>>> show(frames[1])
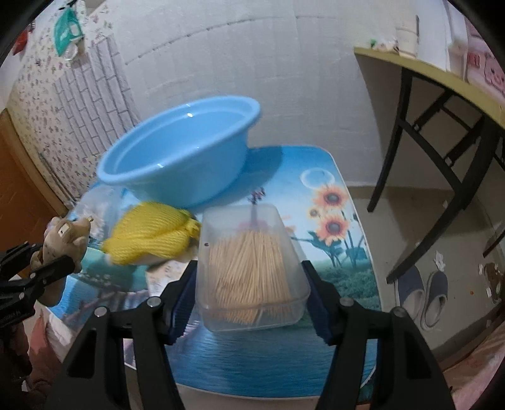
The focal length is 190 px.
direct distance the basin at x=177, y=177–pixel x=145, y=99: 72.0 cm
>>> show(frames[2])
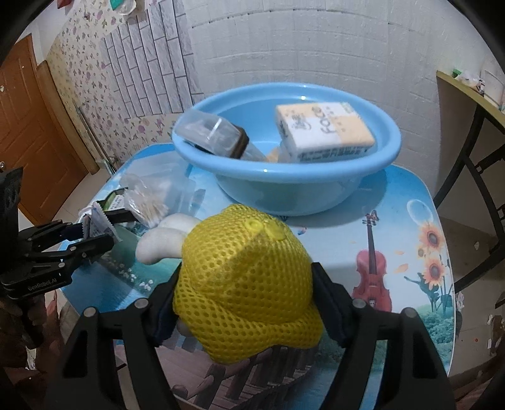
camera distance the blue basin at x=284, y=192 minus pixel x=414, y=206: -3.8 cm
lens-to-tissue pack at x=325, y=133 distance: 10.6 cm
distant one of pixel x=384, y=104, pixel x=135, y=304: pixel x=384, y=104
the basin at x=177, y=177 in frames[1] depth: 19.2 cm
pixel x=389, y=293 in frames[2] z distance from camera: 13.5 cm
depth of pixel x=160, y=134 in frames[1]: 32.6 cm
